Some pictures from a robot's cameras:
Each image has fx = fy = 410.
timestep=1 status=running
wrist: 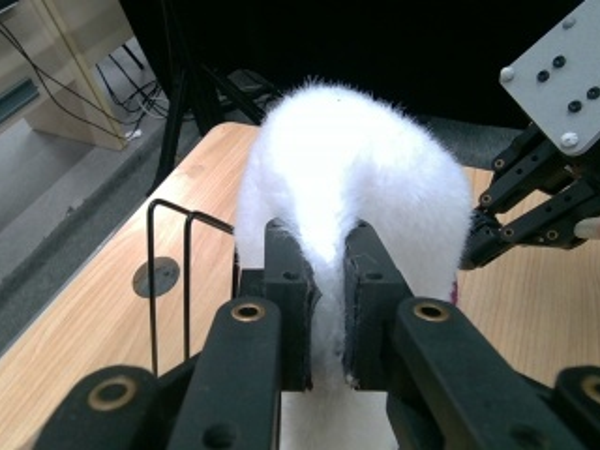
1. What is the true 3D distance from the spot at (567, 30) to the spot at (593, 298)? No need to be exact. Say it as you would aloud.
Twenty-five centimetres.
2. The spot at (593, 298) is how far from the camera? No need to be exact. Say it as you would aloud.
Thirty-four centimetres.
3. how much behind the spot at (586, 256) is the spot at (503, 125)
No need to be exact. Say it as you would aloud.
Ninety-one centimetres.
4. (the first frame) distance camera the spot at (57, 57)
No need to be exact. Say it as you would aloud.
One hundred twenty-five centimetres.
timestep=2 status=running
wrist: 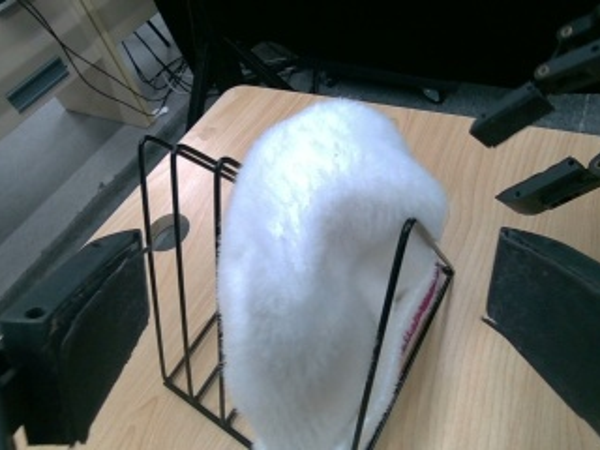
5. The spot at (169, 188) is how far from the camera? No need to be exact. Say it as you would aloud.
Forty-six centimetres.
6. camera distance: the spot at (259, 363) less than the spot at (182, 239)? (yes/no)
Yes.
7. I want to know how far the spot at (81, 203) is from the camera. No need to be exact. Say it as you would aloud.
One hundred thirty-eight centimetres.
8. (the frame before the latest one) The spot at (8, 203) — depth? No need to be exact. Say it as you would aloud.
One hundred forty-one centimetres.
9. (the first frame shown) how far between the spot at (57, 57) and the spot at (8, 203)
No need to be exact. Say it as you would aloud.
Fifty-seven centimetres.
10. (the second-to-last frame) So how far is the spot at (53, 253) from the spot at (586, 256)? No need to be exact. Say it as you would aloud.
One hundred thirty-five centimetres.
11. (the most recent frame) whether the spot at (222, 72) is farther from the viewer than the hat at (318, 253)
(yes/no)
Yes.
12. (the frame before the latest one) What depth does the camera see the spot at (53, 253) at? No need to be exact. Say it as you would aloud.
One hundred twenty-three centimetres.
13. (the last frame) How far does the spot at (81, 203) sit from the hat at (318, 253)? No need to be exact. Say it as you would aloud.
One hundred forty-seven centimetres.
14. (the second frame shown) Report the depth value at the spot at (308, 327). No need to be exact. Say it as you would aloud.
Fourteen centimetres.
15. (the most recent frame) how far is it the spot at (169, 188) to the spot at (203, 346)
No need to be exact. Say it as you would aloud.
Twenty centimetres.
